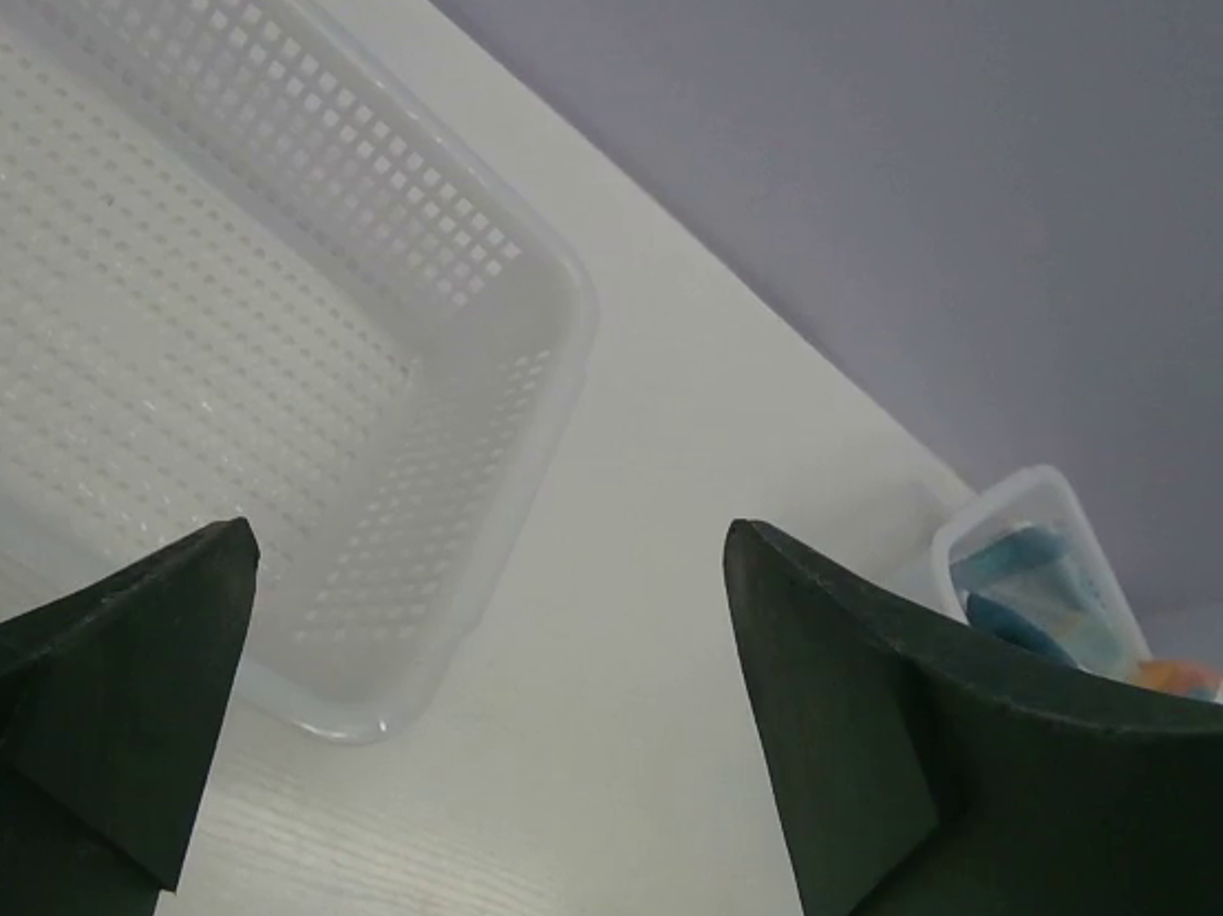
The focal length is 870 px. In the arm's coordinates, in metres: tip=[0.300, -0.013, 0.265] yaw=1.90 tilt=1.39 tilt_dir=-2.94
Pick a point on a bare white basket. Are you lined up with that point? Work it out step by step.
Bare white basket: pixel (539, 277)
Where the gripper would land if it went straight down: (128, 721)
Gap right in the image ≈ 0.131 m
Gap up in the image ≈ 0.211 m
Image right, in the arm's axes = (cos(yaw), sin(yaw)) = (cos(1.90), sin(1.90)) = (-0.323, 0.946)
Image up, in the arm's axes = (-sin(yaw), cos(yaw)) = (-0.946, -0.323)
Move = gap right × image right + gap up × image up = 0.131 × (-0.323, 0.946) + 0.211 × (-0.946, -0.323) = (-0.242, 0.056) m
Target = tip + move = (0.300, -0.013) + (-0.242, 0.056) = (0.058, 0.043) m
Length of the move = √((-0.242)² + 0.056²) = 0.248 m
Lined up (within 0.02 m)? 0.248 ≥ 0.02, so no
